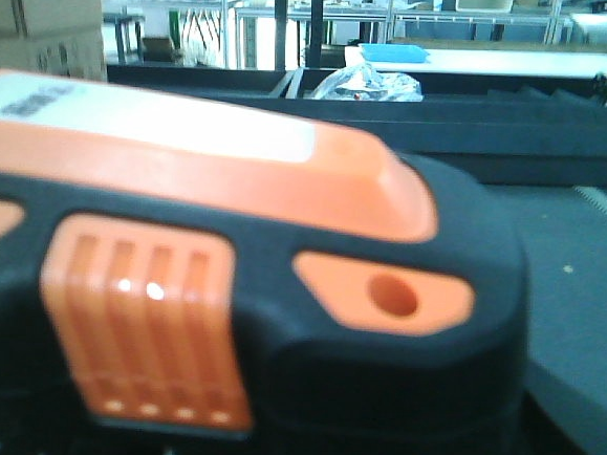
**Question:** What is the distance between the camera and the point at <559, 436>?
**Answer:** about 2.9 inches

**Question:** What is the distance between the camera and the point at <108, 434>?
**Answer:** about 2.7 inches

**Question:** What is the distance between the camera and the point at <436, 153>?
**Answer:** about 26.5 inches

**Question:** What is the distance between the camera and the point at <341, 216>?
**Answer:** about 2.7 inches

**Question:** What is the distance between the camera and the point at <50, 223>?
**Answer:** about 2.4 inches

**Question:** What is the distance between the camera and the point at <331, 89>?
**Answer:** about 55.9 inches

